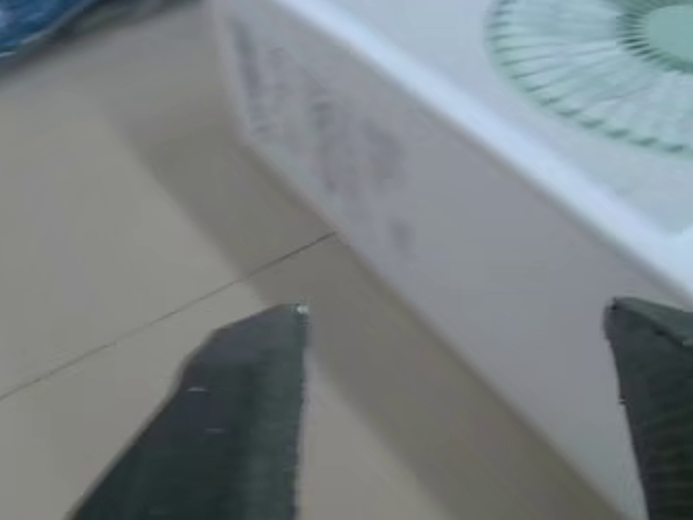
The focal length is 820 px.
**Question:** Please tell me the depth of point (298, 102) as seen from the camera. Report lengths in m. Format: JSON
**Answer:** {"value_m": 0.26}

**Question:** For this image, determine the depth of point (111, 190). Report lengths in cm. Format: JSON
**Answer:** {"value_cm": 31}

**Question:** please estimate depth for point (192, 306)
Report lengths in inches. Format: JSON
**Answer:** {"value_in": 10}

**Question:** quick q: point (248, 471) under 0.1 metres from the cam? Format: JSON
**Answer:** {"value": true}

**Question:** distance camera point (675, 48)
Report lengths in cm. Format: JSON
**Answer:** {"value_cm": 20}

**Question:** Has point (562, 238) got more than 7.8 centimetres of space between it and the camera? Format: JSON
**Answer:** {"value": true}

